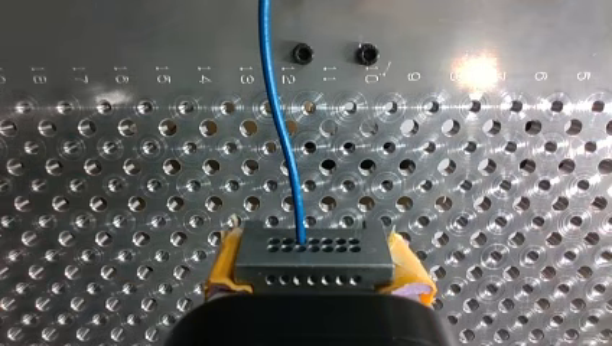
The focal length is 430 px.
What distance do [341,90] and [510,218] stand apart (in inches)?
4.41

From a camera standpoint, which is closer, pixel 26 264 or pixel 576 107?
pixel 576 107

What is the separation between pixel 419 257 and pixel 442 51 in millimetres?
109

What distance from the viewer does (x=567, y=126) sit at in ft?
0.705

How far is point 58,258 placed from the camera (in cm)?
23.8

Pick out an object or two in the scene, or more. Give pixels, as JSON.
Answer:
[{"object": "dark connector", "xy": [313, 254]}, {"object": "blue cable", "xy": [279, 108]}]

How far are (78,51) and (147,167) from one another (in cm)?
6.3

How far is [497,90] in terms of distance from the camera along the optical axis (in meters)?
0.210

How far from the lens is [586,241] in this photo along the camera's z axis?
0.766 ft

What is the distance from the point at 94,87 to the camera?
211mm

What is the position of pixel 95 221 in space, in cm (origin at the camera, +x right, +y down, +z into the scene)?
(-11.2, 1.9, 23.2)

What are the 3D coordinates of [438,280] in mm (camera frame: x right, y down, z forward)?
(72, 53, 240)

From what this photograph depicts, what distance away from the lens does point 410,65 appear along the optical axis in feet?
0.679

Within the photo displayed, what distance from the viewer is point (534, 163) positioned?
0.728ft

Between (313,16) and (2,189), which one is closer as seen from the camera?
(313,16)

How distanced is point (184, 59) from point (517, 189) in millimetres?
179

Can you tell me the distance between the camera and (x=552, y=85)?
0.686 feet
